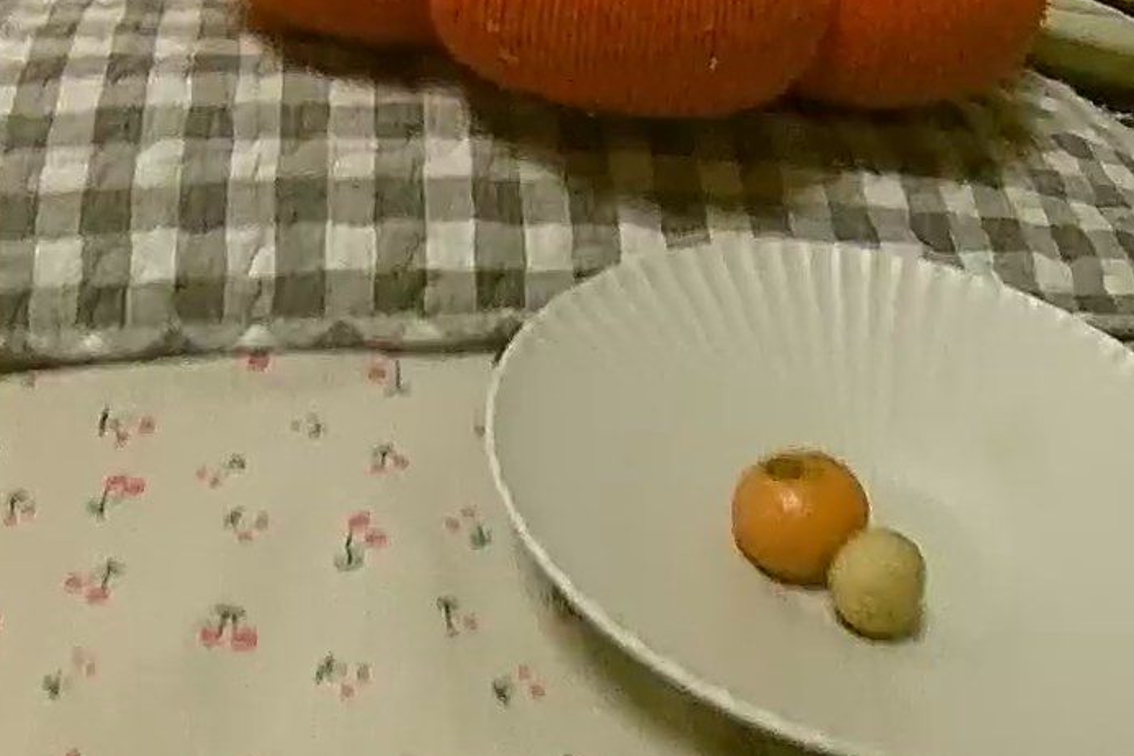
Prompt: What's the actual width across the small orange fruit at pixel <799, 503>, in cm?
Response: about 3.0 cm

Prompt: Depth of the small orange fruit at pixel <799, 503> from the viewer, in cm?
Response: about 30.2 cm

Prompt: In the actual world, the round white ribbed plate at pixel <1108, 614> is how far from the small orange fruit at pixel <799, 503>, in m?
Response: about 0.087 m

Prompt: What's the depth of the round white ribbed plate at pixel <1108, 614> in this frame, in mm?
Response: about 306 mm

